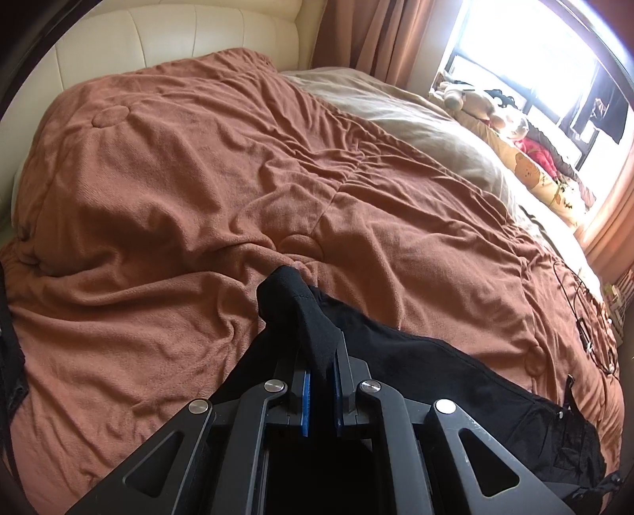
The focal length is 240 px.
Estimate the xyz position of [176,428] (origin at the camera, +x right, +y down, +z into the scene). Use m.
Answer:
(-0.041, 0.045, 0.052)

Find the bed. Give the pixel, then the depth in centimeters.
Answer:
(456,131), 60.3 centimeters

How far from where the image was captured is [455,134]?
1.867ft

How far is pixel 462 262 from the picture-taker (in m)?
0.305

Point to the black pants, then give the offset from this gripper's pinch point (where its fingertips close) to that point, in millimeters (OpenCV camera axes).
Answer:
[456,380], offset (129, 64, 54)

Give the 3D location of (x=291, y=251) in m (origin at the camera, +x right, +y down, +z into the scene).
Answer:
(-0.028, -0.025, 0.265)

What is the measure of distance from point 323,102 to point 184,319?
553 mm

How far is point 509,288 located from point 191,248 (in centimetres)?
43.1

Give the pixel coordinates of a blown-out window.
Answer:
(527, 52)

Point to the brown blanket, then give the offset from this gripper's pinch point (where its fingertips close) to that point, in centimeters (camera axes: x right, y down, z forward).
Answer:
(198, 178), offset (-12.5, -13.6, 9.0)

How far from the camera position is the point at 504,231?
430mm

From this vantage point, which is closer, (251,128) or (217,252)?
(217,252)

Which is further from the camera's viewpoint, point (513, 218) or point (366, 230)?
point (513, 218)

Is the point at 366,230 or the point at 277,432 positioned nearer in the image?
the point at 277,432

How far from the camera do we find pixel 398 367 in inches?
7.02

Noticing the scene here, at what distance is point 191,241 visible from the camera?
0.206 metres

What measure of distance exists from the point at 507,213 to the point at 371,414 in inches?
25.40

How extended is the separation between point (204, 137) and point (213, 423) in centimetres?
30.2

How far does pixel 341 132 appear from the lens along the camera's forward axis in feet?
1.479

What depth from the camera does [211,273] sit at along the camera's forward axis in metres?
0.218

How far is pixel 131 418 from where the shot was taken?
12.5 cm
